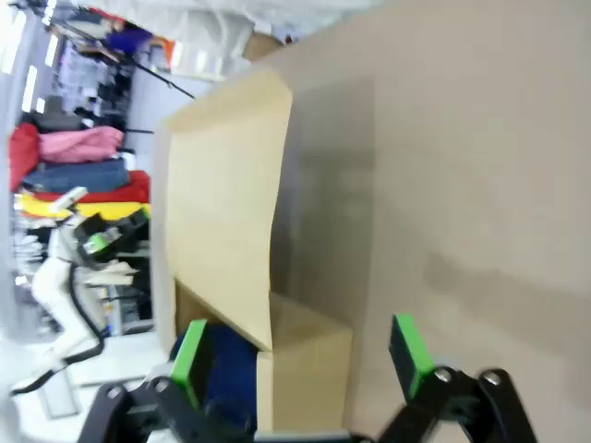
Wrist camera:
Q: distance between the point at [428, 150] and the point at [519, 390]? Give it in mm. about 175 mm
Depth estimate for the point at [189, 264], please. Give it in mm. about 353 mm
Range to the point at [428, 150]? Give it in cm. about 22 cm
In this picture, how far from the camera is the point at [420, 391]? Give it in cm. about 9 cm
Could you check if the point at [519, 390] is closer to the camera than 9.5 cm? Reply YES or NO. NO
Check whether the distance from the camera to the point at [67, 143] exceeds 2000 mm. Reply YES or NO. NO
